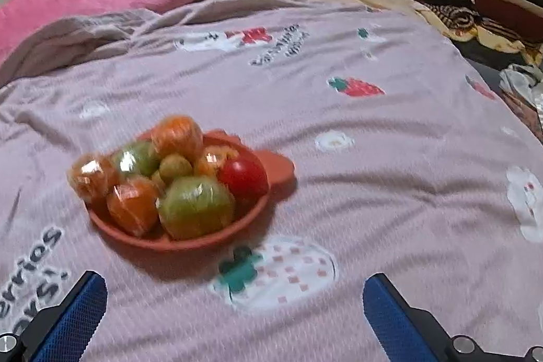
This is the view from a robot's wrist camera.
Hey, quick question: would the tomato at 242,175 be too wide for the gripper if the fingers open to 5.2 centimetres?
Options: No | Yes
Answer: No
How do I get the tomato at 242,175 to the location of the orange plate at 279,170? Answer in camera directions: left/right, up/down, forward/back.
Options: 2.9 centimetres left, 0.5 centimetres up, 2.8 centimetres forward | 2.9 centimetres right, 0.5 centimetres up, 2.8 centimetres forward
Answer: 2.9 centimetres right, 0.5 centimetres up, 2.8 centimetres forward
